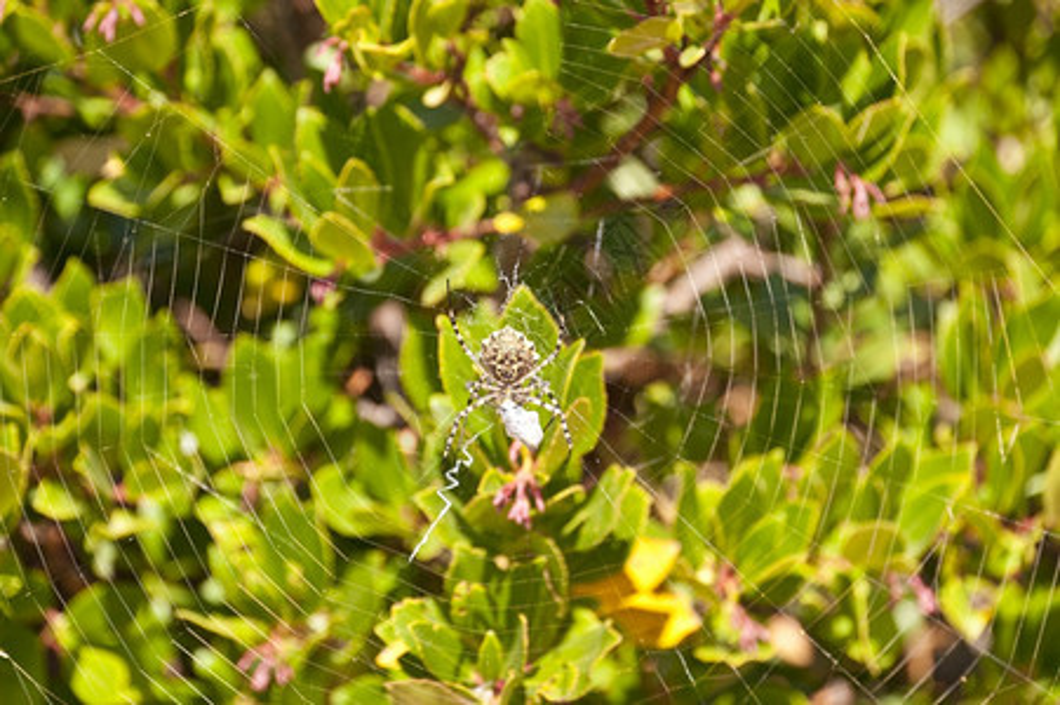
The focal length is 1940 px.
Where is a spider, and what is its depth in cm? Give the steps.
Position in the image: (508, 379)
Opposite edges: (450, 320), (572, 440)
Span in the image = √((572 - 450)² + (440 - 320)²) = 171 px
Real span ≈ 3.7 cm
Distance from the camera = focal length × real span / span in the image = 1940 × 3.7 / 171 = 42.0 cm
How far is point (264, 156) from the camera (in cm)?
37.1
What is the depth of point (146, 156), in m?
0.38
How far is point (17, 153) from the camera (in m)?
0.38
